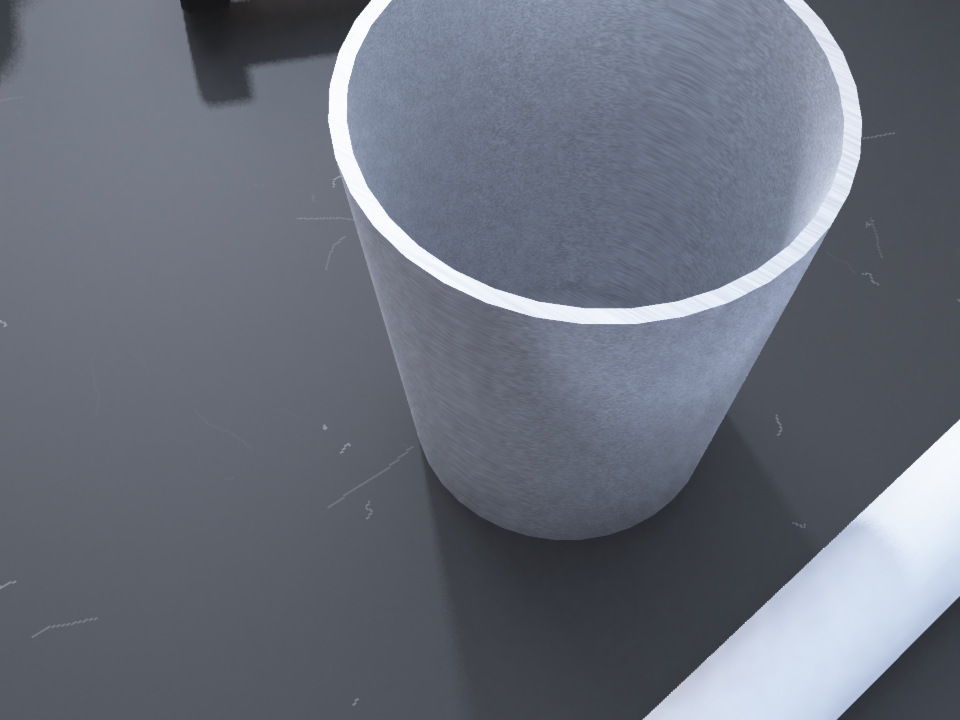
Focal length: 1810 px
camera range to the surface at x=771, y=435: 0.388 m
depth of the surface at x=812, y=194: 0.317 m
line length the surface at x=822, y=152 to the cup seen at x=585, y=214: 0.078 m
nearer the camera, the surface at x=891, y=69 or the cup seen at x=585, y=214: the cup seen at x=585, y=214
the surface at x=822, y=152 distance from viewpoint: 0.315 m
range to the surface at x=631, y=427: 0.321 m
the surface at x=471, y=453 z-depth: 0.346 m
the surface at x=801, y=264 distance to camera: 0.295 m
